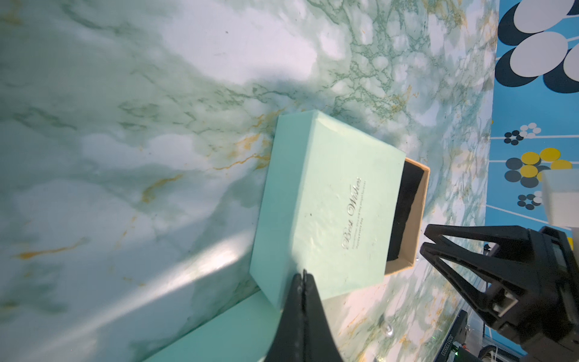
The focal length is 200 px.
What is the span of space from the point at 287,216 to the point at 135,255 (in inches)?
2.71

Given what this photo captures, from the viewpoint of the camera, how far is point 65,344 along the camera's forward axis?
0.256 ft

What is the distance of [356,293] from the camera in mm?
193

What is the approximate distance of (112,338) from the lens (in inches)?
3.40

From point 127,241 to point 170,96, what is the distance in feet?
0.20

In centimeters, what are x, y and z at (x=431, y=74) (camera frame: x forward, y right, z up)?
(24.5, 16.5, 11.1)

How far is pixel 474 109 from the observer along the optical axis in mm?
367

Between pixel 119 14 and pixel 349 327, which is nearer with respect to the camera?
pixel 119 14

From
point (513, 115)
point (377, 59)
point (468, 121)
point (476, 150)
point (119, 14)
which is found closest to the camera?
point (119, 14)

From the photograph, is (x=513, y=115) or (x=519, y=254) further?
(x=513, y=115)

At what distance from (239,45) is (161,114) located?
51mm

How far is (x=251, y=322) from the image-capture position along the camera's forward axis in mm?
105

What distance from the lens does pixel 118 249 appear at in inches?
3.34

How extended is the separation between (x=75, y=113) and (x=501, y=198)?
0.74 meters

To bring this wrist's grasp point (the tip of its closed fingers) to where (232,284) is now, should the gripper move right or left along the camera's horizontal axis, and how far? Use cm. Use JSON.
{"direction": "left", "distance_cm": 3.6}

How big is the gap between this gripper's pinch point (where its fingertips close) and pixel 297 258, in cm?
1.2

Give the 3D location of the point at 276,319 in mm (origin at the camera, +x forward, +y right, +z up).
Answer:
(105, -10, -72)

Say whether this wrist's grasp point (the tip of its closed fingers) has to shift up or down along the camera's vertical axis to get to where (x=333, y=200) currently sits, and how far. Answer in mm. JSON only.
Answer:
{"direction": "up", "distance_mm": 37}

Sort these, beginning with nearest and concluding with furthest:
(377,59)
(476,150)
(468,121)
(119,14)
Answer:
(119,14) → (377,59) → (468,121) → (476,150)

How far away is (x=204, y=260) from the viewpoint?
0.11 meters

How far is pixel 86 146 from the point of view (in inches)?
3.00

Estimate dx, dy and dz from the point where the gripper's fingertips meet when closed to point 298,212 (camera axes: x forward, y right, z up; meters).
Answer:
(0.002, 0.001, 0.033)

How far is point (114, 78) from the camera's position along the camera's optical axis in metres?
0.08

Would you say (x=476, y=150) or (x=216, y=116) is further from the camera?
(x=476, y=150)

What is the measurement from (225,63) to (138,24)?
0.04 meters

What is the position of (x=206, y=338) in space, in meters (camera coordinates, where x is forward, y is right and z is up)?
(0.100, -0.044, -0.076)
